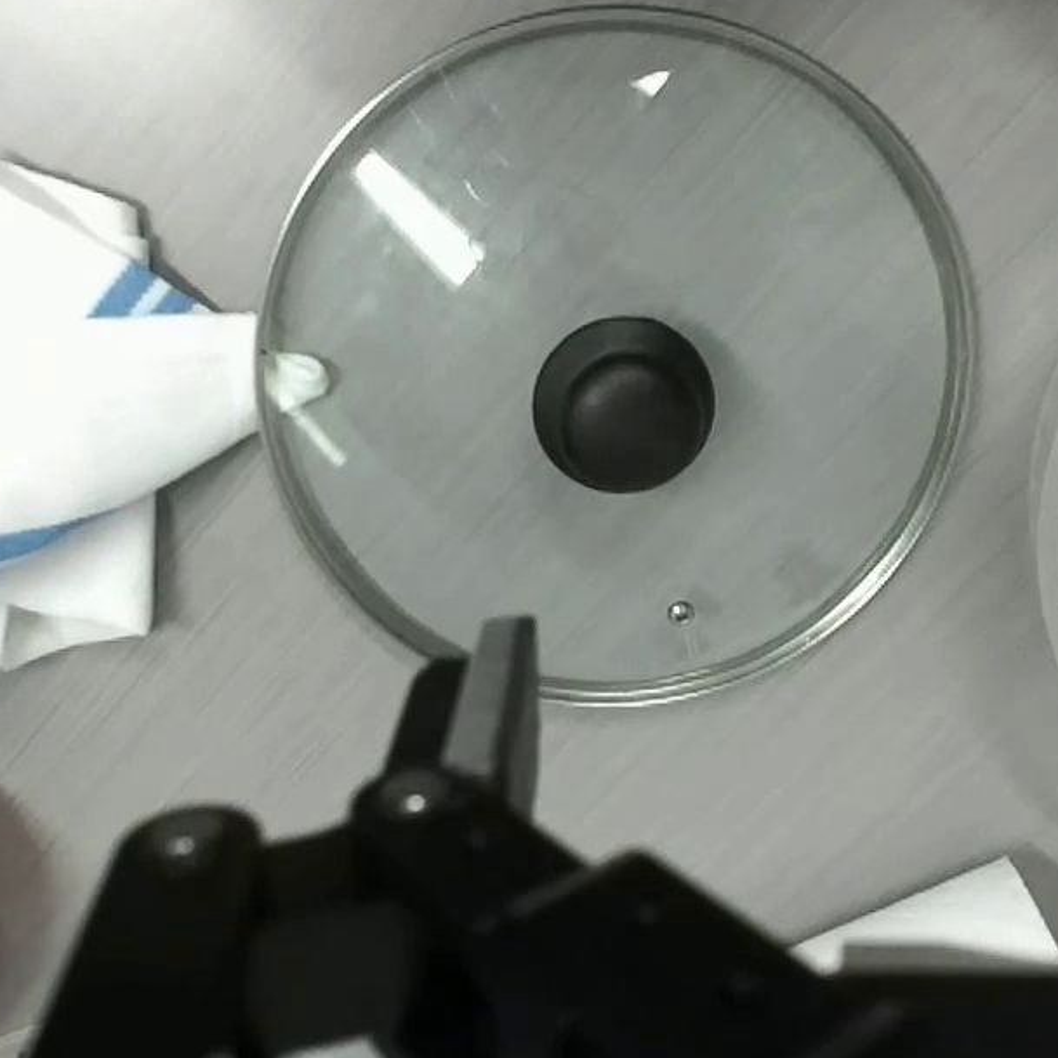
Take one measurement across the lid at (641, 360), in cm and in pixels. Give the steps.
Actual size ≈ 24.5 cm
Endpoints: (282, 233), (949, 469)
Size in the image = sqrt((949 - 282)^2 + (469 - 233)^2) = 708 px
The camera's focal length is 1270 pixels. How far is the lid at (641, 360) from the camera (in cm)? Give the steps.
Depth = focal length * actual size / size in the image = 1270 * 24.5 / 708 = 43.9 cm
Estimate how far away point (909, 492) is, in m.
0.467
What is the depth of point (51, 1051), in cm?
8.5
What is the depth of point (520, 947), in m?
0.093
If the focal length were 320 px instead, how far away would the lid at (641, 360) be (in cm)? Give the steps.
Depth = focal length * actual size / size in the image = 320 * 24.5 / 708 = 11.1 cm
